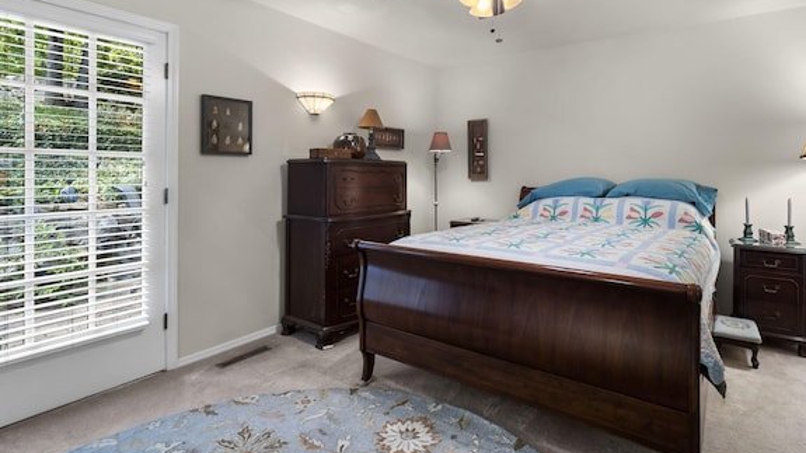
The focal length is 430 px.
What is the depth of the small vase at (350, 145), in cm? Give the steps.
Edge pixels: (334, 139), (364, 156)
Real size ~ 29.0 cm
Apparent size = sqrt((364 - 334)**2 + (156 - 139)**2) = 34 px
Distance = focal length * real size / apparent size = 430 * 29.0 / 34 = 366.8 cm
